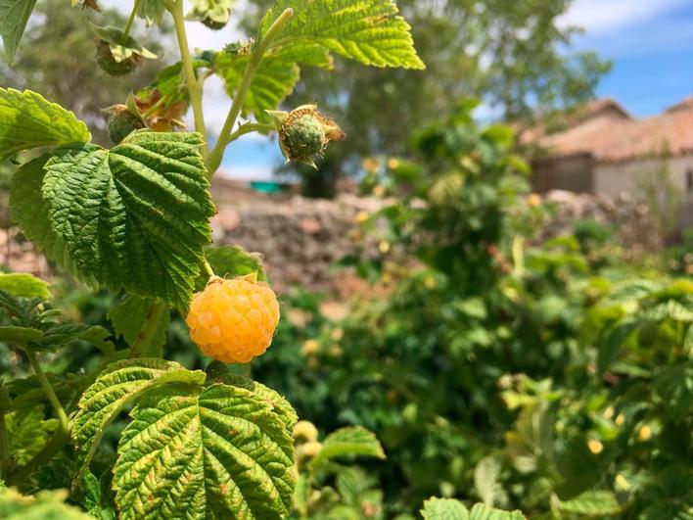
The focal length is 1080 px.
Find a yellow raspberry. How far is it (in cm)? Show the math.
Position in the image: (234, 318)
Edge pixels: (191, 336), (277, 302)
Span in pixels = √((277 − 191)² + (336 − 302)²) = 92 px
True span ≈ 1.9 cm
Distance = focal length × true span ÷ span in pixels = 1080 × 1.9 ÷ 92 = 22.3 cm
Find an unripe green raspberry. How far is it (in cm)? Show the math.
Position in the image: (304, 133)
Edge pixels: (275, 125), (343, 138)
Span in pixels = √((343 − 275)² + (138 − 125)²) = 69 px
True span ≈ 1.5 cm
Distance = focal length × true span ÷ span in pixels = 1080 × 1.5 ÷ 69 = 23.5 cm
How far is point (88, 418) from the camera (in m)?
0.209
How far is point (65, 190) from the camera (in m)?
0.221
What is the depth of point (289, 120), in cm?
24.1
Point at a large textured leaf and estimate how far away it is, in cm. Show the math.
Position in the image: (133, 212)
Edge pixels: (65, 149), (198, 272)
Span in pixels = √((198 − 65)² + (272 − 149)²) = 181 px
True span ≈ 3.7 cm
Distance = focal length × true span ÷ span in pixels = 1080 × 3.7 ÷ 181 = 22.1 cm
